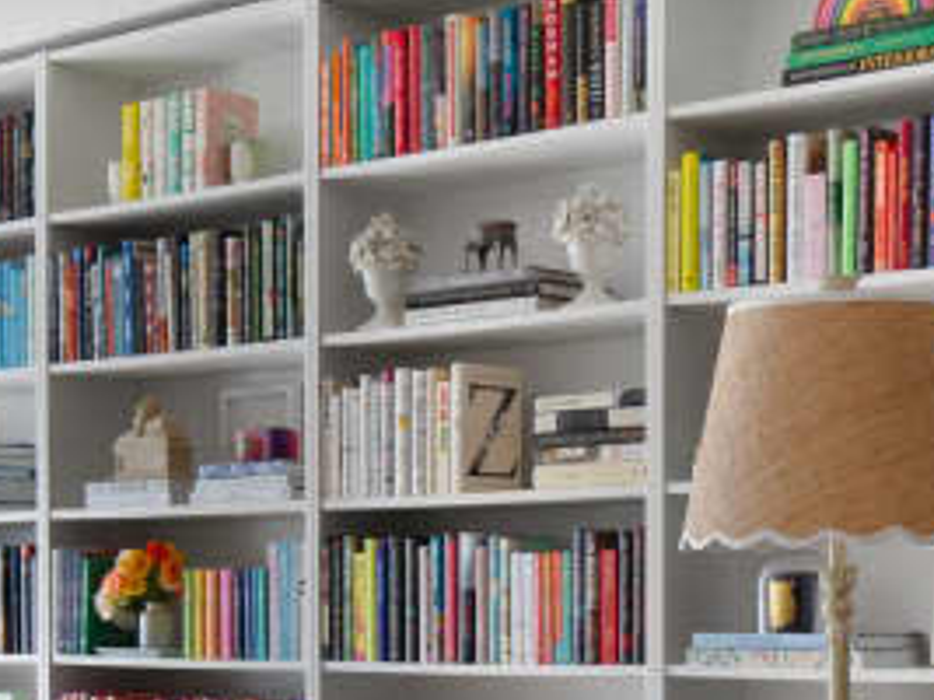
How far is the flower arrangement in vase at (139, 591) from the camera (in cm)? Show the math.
Endpoints: (151, 541), (151, 654)
Physical span ≈ 25.0 cm
Apparent span = 654 - 541 = 113 px
Focal length ≈ 2140 px
Distance from the camera = focal length · physical span / apparent span = 2140 · 25.0 / 113 = 473.5 cm
